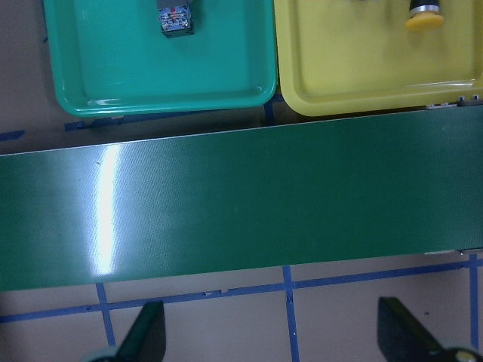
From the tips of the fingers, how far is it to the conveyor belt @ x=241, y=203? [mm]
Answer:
Approximately 212 millimetres.
